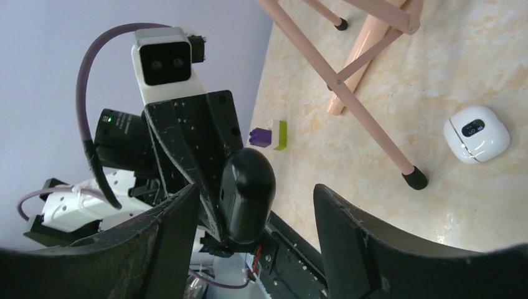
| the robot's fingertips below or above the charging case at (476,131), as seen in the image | below |
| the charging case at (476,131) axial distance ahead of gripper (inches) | 3.6 |
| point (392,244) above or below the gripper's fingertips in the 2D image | below |
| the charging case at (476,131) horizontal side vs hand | right |
